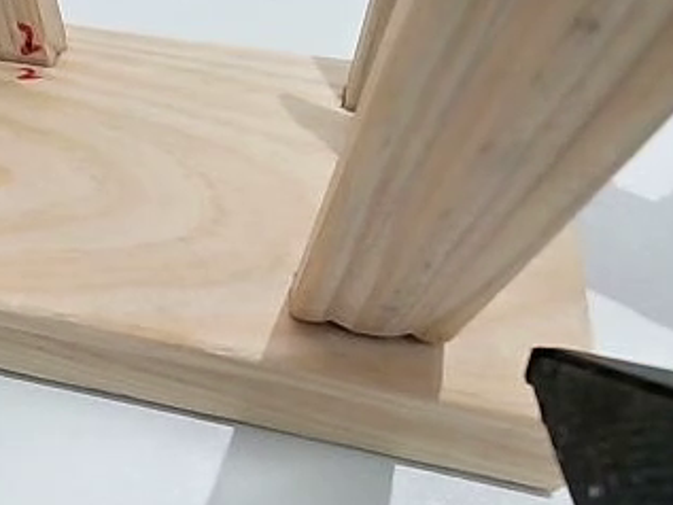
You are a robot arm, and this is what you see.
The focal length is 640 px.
How far is the spot at (406, 283) from me, looking through this camera?
Answer:
5.3 in
i need the depth for the spot at (570, 115)
Answer:
3.8 in
Please identify which of the spot at (228, 54) and the spot at (349, 221) is nearest the camera.
Answer:
The spot at (349, 221)
Estimate the distance from the camera to the spot at (162, 83).
Answer:
7.5 in
Compute the depth of the spot at (85, 461) in camera coordinates.
Answer:
5.4 in
